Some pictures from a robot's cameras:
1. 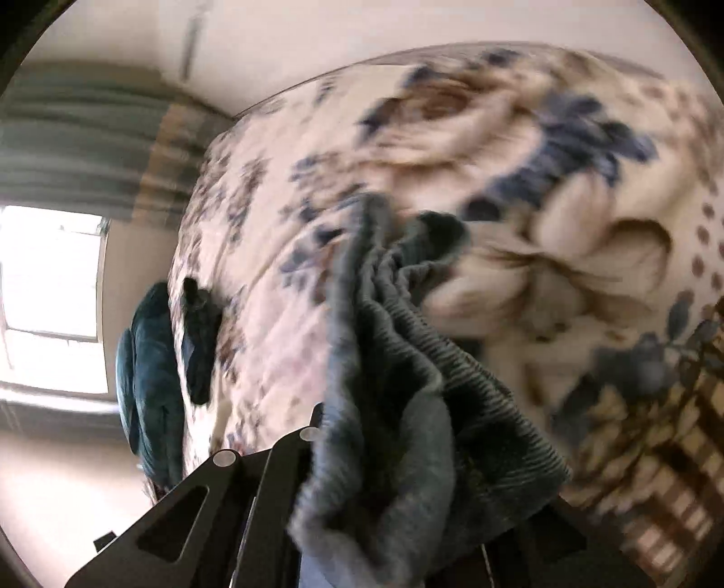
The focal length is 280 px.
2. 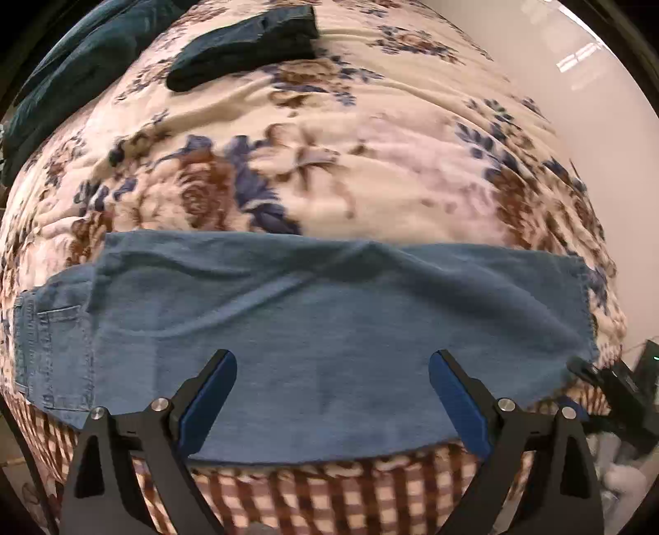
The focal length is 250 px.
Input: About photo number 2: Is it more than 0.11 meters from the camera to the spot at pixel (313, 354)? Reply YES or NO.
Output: YES
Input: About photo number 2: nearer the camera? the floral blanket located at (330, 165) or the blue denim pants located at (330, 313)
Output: The blue denim pants
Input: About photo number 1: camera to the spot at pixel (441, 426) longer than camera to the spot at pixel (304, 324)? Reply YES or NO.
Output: NO
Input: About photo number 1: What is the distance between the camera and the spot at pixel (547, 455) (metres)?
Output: Roughly 0.053 meters
